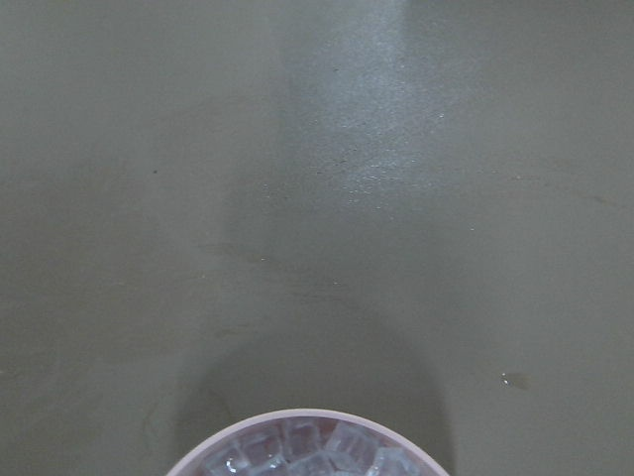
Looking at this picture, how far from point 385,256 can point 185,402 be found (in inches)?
7.34

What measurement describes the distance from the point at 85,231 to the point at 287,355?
0.191m

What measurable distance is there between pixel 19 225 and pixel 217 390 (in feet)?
0.692

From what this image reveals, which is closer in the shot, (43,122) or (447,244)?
(447,244)

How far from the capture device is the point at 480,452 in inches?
12.87

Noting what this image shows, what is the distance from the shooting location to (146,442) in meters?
0.336

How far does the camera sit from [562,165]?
1.197 feet

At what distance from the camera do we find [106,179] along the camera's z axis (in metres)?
0.377

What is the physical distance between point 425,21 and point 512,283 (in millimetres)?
232

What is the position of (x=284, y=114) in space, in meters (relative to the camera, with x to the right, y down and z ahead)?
(-0.028, -0.102, 0.382)

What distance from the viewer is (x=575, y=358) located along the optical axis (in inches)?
13.26

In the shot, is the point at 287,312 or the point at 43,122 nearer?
the point at 287,312

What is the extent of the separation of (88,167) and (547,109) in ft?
1.248

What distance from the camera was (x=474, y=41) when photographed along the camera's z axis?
38.8 centimetres

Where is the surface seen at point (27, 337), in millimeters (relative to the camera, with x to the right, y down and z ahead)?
(-226, 78, 355)

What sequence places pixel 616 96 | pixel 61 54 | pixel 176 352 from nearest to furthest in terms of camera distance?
1. pixel 176 352
2. pixel 616 96
3. pixel 61 54

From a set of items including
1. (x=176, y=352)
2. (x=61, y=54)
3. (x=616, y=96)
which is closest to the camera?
(x=176, y=352)

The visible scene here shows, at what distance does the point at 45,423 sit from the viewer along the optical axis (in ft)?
1.121

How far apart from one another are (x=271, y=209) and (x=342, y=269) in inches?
2.90

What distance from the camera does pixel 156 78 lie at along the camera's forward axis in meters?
0.393

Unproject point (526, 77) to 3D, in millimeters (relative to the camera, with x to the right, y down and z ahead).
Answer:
(173, -132, 380)

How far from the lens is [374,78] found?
385 mm

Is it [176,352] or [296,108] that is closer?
[176,352]
